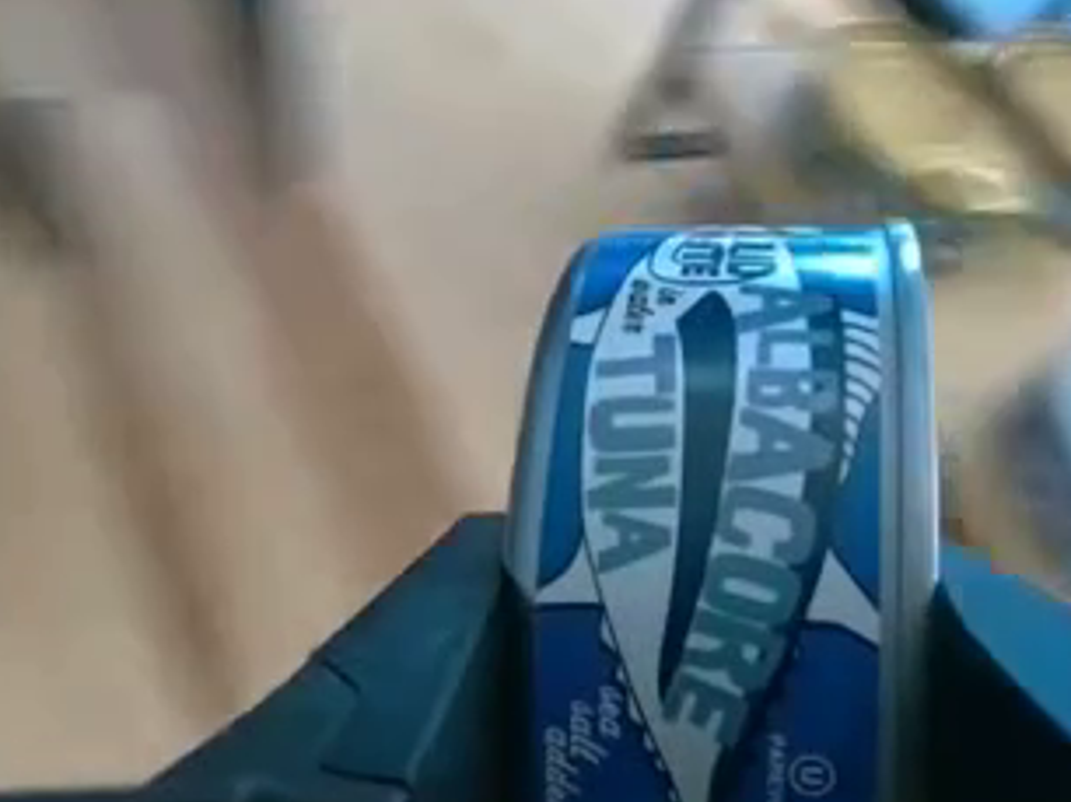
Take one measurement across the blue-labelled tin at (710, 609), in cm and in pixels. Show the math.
Physical size ~ 2.9 cm
Edges: (530, 609), (925, 609)
Size in pixels = 925 - 530 = 395 px
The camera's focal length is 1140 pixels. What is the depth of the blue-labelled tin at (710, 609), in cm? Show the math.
Depth = focal length * physical size / size in pixels = 1140 * 2.9 / 395 = 8.4 cm
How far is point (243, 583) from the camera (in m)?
0.277
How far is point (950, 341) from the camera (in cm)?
36.3
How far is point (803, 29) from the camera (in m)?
0.530
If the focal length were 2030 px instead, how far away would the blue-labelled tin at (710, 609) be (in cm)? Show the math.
Depth = focal length * physical size / size in pixels = 2030 * 2.9 / 395 = 14.9 cm
